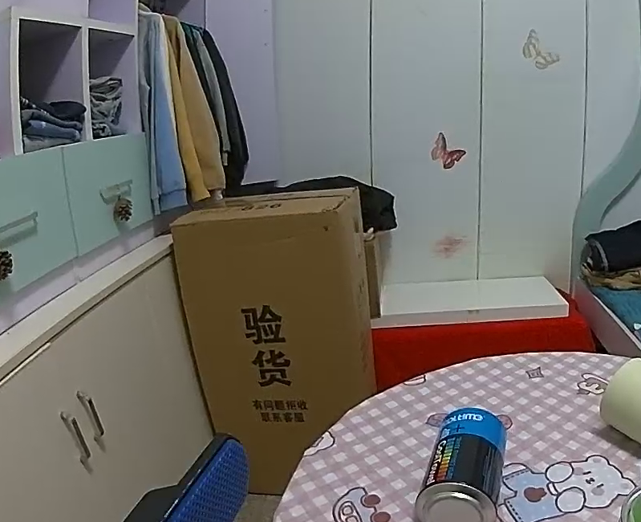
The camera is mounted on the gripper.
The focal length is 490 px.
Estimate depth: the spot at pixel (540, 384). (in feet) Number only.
1.8
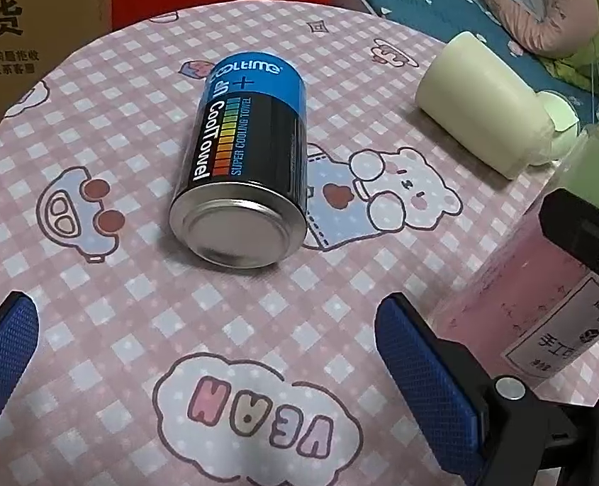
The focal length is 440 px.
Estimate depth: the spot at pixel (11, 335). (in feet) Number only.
0.3
